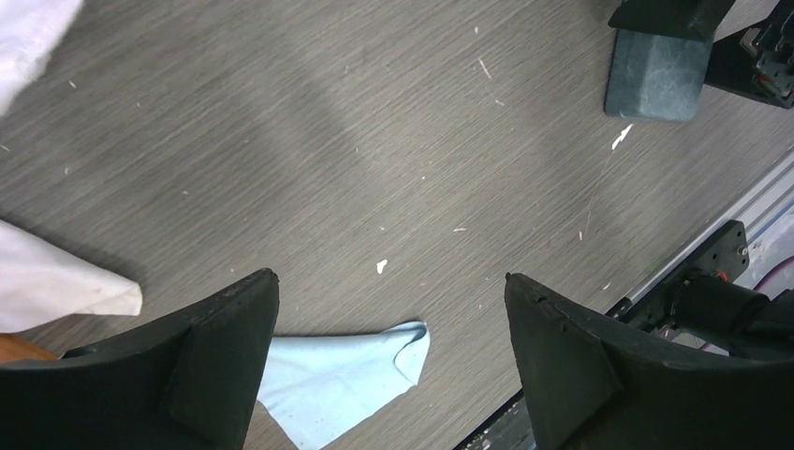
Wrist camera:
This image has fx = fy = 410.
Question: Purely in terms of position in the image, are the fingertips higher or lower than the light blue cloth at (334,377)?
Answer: higher

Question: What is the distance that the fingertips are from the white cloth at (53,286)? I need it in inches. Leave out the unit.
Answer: 7.0

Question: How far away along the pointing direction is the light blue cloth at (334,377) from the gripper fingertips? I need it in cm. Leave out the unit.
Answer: 2.2

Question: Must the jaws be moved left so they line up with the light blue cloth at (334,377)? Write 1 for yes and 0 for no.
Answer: 1

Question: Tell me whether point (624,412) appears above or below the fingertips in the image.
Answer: below

